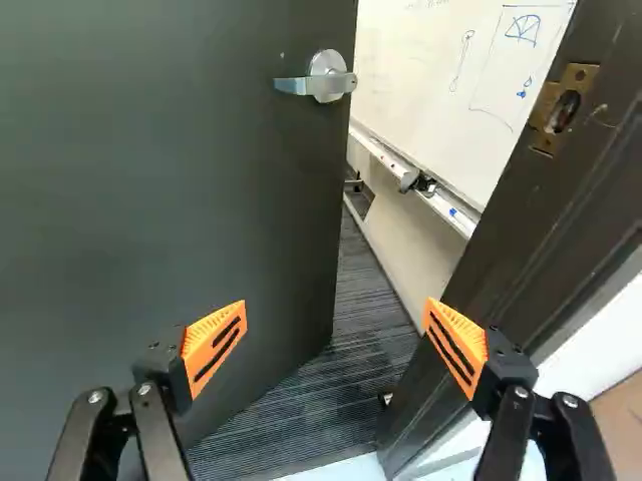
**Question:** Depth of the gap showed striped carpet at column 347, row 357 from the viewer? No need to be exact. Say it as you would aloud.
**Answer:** one thousand seventy millimetres

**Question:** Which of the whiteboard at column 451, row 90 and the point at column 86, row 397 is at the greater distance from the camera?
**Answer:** the whiteboard at column 451, row 90

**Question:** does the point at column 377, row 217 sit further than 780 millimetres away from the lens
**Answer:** yes

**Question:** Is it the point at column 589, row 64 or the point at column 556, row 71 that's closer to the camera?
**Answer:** the point at column 589, row 64

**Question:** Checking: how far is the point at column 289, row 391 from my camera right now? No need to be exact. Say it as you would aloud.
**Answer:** nine hundred fifty-one millimetres

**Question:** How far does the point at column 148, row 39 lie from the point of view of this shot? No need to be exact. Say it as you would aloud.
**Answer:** two hundred seventy-six millimetres

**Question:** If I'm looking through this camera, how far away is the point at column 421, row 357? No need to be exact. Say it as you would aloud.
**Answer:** four hundred sixty-eight millimetres

